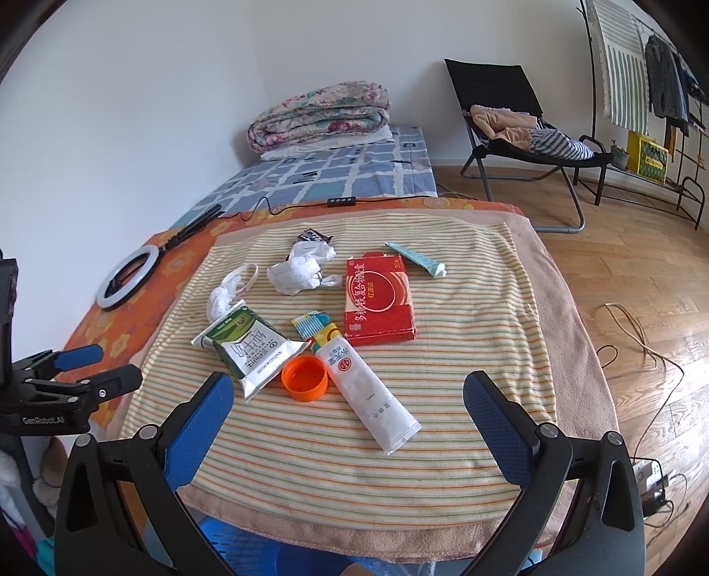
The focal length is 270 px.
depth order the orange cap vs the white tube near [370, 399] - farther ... The orange cap.
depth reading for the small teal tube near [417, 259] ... 14.4 in.
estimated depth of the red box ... 12.4 in.
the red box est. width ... 3.0 in.
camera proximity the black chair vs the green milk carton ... The green milk carton.
